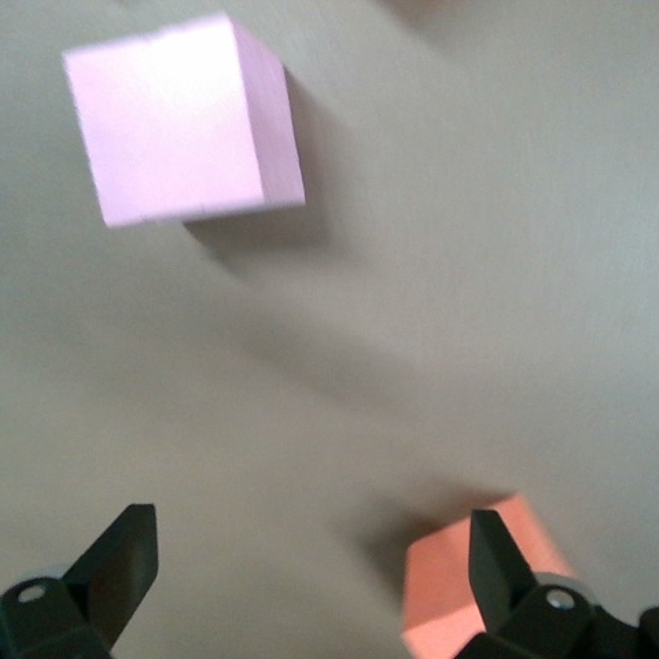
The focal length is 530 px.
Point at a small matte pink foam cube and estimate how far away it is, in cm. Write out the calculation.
Location: (183, 106)
Endpoints: (165, 29), (209, 216)
Apparent span = sqrt((209 - 165)**2 + (216 - 29)**2) = 192 px
Physical span ~ 6.1 cm
Depth = focal length * physical span / apparent span = 530 * 6.1 / 192 = 16.8 cm
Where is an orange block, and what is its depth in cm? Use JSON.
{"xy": [442, 617], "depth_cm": 21.0}
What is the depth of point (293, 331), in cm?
25.4
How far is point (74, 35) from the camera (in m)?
0.237
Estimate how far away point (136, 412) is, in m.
0.278
